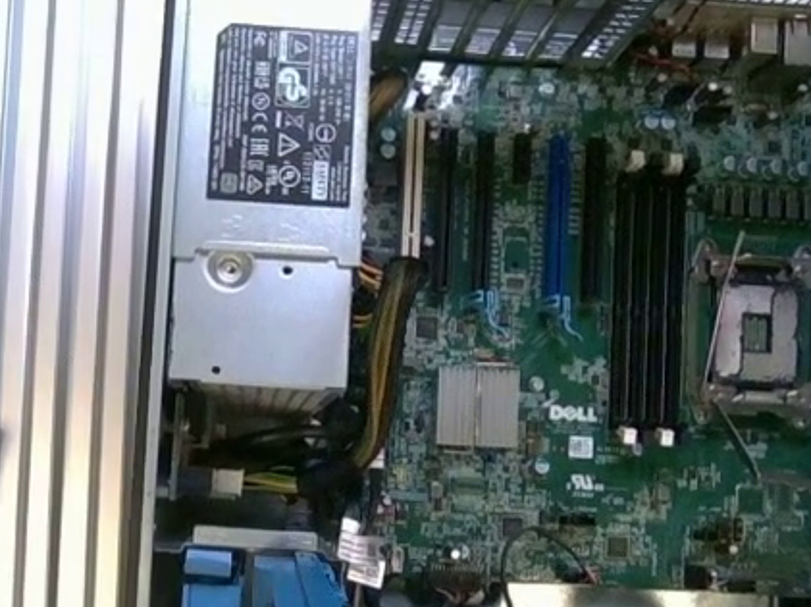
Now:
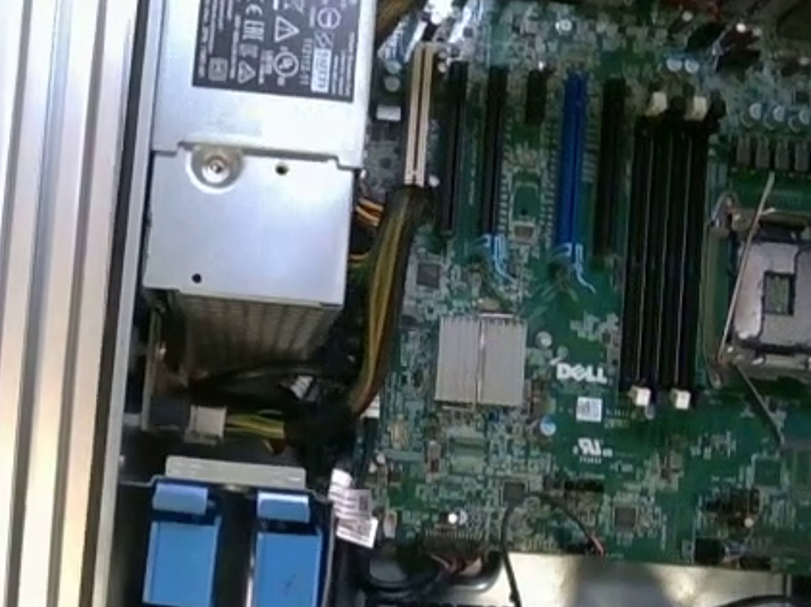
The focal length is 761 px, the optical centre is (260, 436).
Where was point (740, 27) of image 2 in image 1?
[712, 86]
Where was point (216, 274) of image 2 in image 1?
[233, 365]
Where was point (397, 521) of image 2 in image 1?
[404, 557]
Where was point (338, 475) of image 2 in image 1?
[347, 522]
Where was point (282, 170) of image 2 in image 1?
[288, 271]
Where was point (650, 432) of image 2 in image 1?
[639, 467]
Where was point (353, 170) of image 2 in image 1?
[351, 268]
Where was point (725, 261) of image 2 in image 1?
[705, 304]
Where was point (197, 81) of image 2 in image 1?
[210, 194]
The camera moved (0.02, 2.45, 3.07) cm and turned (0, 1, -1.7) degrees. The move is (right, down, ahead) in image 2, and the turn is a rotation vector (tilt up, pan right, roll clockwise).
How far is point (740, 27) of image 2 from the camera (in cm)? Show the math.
Same point in image 1: (712, 86)
Lens distortion: small
Without the rotation = (712, 86) rotated by (0, -1, 1.7) degrees = (704, 103)
Disparity in y = 103 - 27 = 76 px
Pixels from centre = 103 - 436 = -333 px
Depth = (focal length * move down - pixels from centre * move ahead) / disparity = (761 * 2.45 - (-333) * 3.07) / 76 = (1864.45 - (-1022.31)) / 76 = 2886.76 / 76 = 38.0 cm
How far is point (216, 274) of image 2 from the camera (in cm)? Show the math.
Same point in image 1: (233, 365)
Lens distortion: small
Without the rotation = (233, 365) rotated by (0, -1, 1.7) degrees = (222, 364)
Disparity in y = 364 - 274 = 90 px
Pixels from centre = 364 - 436 = -72 px
Depth = (focal length * move down - pixels from centre * move ahead) / disparity = (761 * 2.45 - (-72) * 3.07) / 90 = (1864.45 - (-221.04)) / 90 = 2085.49 / 90 = 23.2 cm
